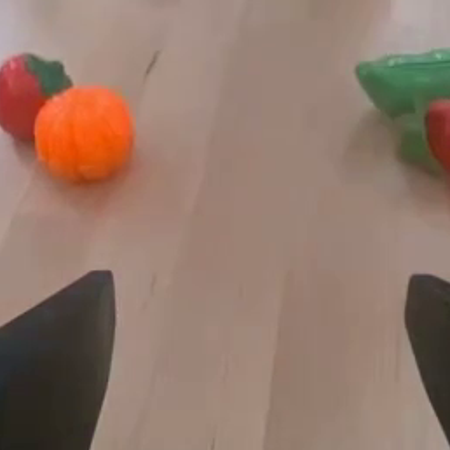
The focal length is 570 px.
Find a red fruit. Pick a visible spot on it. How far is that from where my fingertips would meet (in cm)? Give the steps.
Where the fingertips would meet: at (260, 316), depth ~ 10.9 cm
Red fruit: at (34, 79), depth ~ 30.9 cm
Ahead = object depth - fingertip depth = 30.9 - 10.9 = 20.0 cm
Right of the fingertips ~ -10.4 cm
Down from the fingertips ~ -9.5 cm
Straight-line distance = sqrt(ahead**2 + right**2 + down**2) = sqrt(20.0**2 + (-10.4)**2 + (-9.5)**2) = 24.5 cm
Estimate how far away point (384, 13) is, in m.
0.36
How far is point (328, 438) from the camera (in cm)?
20.7
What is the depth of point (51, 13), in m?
0.43
